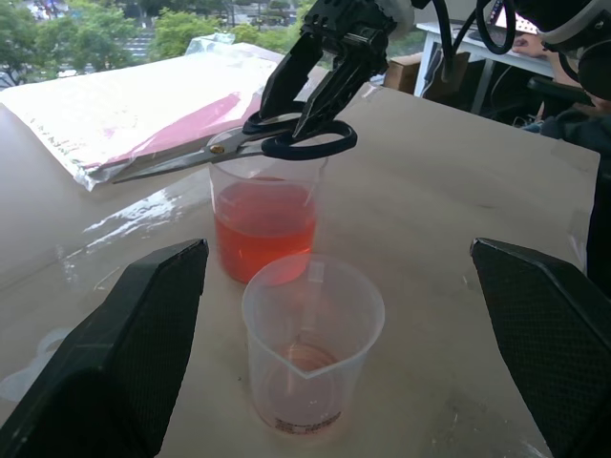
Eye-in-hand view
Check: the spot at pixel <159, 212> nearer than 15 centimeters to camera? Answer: No.
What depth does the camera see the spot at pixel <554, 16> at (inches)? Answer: Looks like 10.4 inches.
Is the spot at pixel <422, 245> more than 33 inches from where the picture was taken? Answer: No.
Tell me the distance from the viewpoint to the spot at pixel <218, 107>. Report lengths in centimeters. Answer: Somewhere near 51.8 centimeters.
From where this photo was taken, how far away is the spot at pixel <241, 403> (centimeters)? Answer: Around 22.8 centimeters.
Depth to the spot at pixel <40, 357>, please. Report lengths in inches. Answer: Depth: 9.3 inches.
